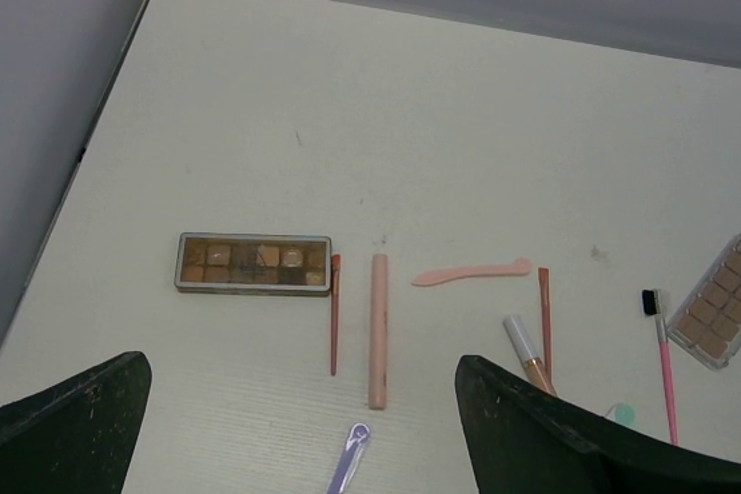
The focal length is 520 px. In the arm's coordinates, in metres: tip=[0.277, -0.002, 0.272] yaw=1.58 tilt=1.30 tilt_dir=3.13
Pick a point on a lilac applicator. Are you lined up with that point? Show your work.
Lilac applicator: at (334, 489)
Where the gripper would land if it went straight down: (299, 467)
Offset right in the picture ≈ 0.025 m
Offset up in the picture ≈ -0.015 m
Picture right, in the arm's axes = (cos(yaw), sin(yaw)) = (cos(1.58), sin(1.58)) = (-0.009, 1.000)
Picture up, in the arm's axes = (-sin(yaw), cos(yaw)) = (-1.000, -0.009)
Move = offset right × picture right + offset up × picture up = 0.025 × (-0.009, 1.000) + (-0.015) × (-1.000, -0.009) = (0.015, 0.025) m
New position = tip + move = (0.277, -0.002) + (0.015, 0.025) = (0.292, 0.023) m
Length of the move = √(0.015² + 0.025²) = 0.029 m
Lined up (within 0.02 m)? 0.029 ≥ 0.02, so no
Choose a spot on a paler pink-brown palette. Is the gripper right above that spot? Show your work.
Paler pink-brown palette: at (721, 303)
Where the gripper would land if it went straight down: (299, 467)
Offset right in the picture ≈ 0.352 m
Offset up in the picture ≈ 0.131 m
Picture right, in the arm's axes = (cos(yaw), sin(yaw)) = (cos(1.58), sin(1.58)) = (-0.009, 1.000)
Picture up, in the arm's axes = (-sin(yaw), cos(yaw)) = (-1.000, -0.009)
Move = offset right × picture right + offset up × picture up = 0.352 × (-0.009, 1.000) + 0.131 × (-1.000, -0.009) = (-0.134, 0.351) m
New position = tip + move = (0.277, -0.002) + (-0.134, 0.351) = (0.143, 0.349) m
Length of the move = √((-0.134)² + 0.351²) = 0.376 m
Lined up (within 0.02 m)? 0.376 ≥ 0.02, so no
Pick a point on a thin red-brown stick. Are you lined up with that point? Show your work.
Thin red-brown stick: at (546, 317)
Where the gripper would land if it went straight down: (299, 467)
Offset right in the picture ≈ 0.203 m
Offset up in the picture ≈ 0.120 m
Picture right, in the arm's axes = (cos(yaw), sin(yaw)) = (cos(1.58), sin(1.58)) = (-0.009, 1.000)
Picture up, in the arm's axes = (-sin(yaw), cos(yaw)) = (-1.000, -0.009)
Move = offset right × picture right + offset up × picture up = 0.203 × (-0.009, 1.000) + 0.120 × (-1.000, -0.009) = (-0.122, 0.202) m
New position = tip + move = (0.277, -0.002) + (-0.122, 0.202) = (0.155, 0.200) m
Length of the move = √((-0.122)² + 0.202²) = 0.236 m
Lined up (within 0.02 m)? 0.236 ≥ 0.02, so no
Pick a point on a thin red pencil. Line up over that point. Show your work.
Thin red pencil: at (334, 317)
Where the gripper would land if it went straight down: (299, 467)
Offset right in the picture ≈ 0.026 m
Offset up in the picture ≈ 0.118 m
Picture right, in the arm's axes = (cos(yaw), sin(yaw)) = (cos(1.58), sin(1.58)) = (-0.009, 1.000)
Picture up, in the arm's axes = (-sin(yaw), cos(yaw)) = (-1.000, -0.009)
Move = offset right × picture right + offset up × picture up = 0.026 × (-0.009, 1.000) + 0.118 × (-1.000, -0.009) = (-0.118, 0.025) m
New position = tip + move = (0.277, -0.002) + (-0.118, 0.025) = (0.159, 0.023) m
Length of the move = √((-0.118)² + 0.025²) = 0.121 m
Lined up before moving (within 0.02 m)? 0.121 ≥ 0.02, so no
